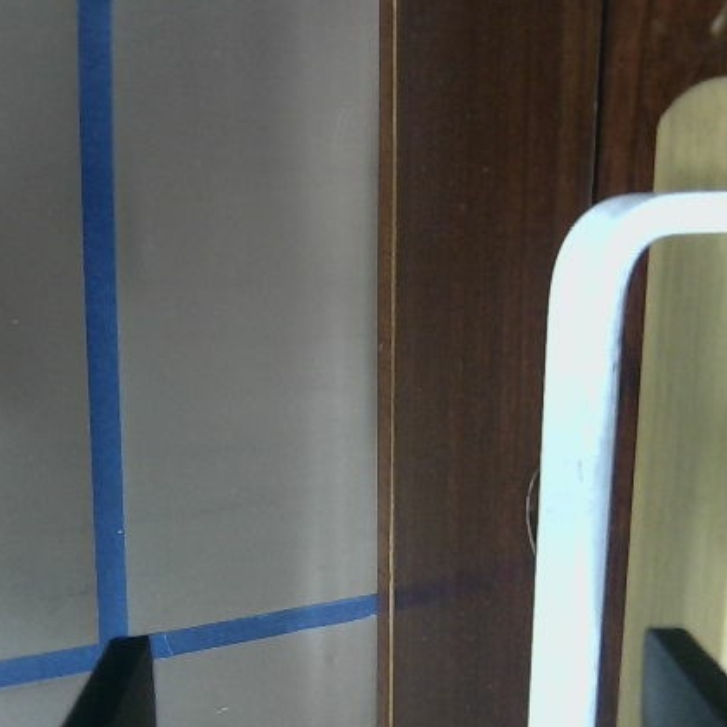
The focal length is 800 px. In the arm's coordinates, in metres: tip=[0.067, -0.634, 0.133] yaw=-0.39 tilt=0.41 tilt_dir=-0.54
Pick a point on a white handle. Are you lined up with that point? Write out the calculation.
White handle: at (604, 244)
Going straight down, the gripper lands at: (213, 463)
Error right in the picture ≈ 0.032 m
Error up in the picture ≈ 0.079 m
Picture right, in the arm's axes = (cos(yaw), sin(yaw)) = (cos(-0.39), sin(-0.39)) = (0.925, -0.380)
Picture up, in the arm's axes = (-sin(yaw), cos(yaw)) = (0.380, 0.925)
Move = error right × picture right + error up × picture up = 0.032 × (0.925, -0.380) + 0.079 × (0.380, 0.925) = (0.060, 0.061) m
Target = tip + move = (0.067, -0.634) + (0.060, 0.061) = (0.127, -0.573) m
Length of the move = √(0.060² + 0.061²) = 0.086 m
Lined up (within 0.02 m)? 0.086 ≥ 0.02, so no
